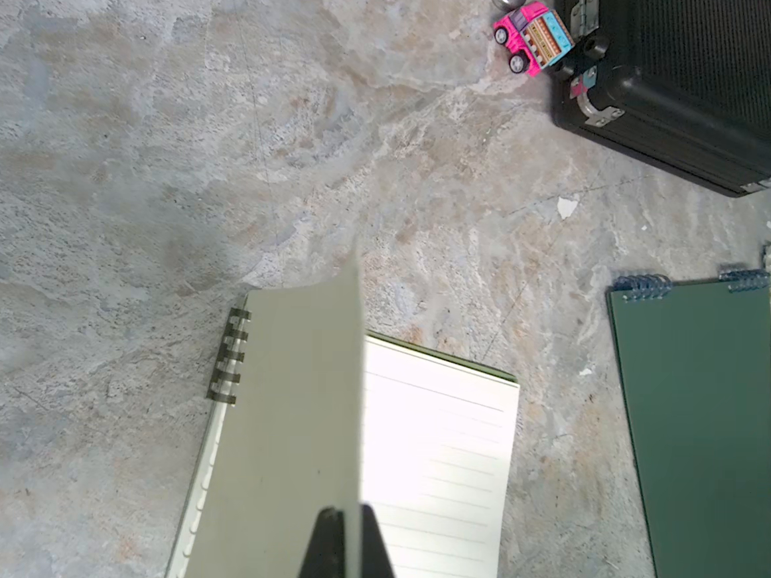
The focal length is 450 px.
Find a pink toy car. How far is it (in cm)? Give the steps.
Location: (533, 35)
Edge pixels: (515, 9), (547, 67)
Apparent size = √((547 − 515)² + (67 − 9)²) = 66 px
True size ≈ 4.5 cm
Distance from the camera = focal length × true size / apparent size = 450 × 4.5 / 66 = 30.7 cm
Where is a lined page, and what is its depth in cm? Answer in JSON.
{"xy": [440, 411], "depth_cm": 26.9}
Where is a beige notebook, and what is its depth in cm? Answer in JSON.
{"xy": [395, 428], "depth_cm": 25.8}
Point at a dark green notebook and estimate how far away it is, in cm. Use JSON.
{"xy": [692, 331], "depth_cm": 35.2}
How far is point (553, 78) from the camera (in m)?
0.35
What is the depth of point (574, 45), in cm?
32.0
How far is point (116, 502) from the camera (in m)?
0.21
